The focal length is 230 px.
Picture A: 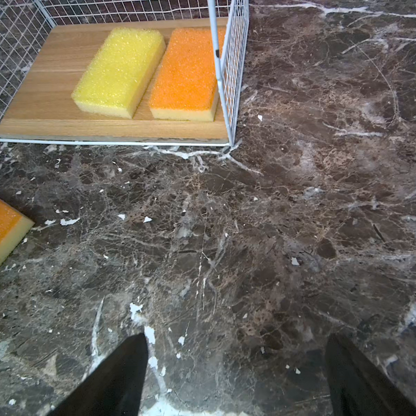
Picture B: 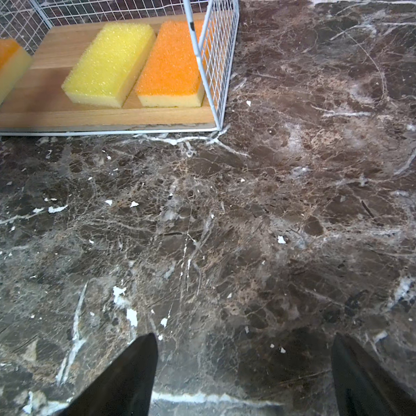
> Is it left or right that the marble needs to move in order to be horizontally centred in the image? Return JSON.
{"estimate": "left"}
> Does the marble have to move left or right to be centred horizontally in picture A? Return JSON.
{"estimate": "left"}
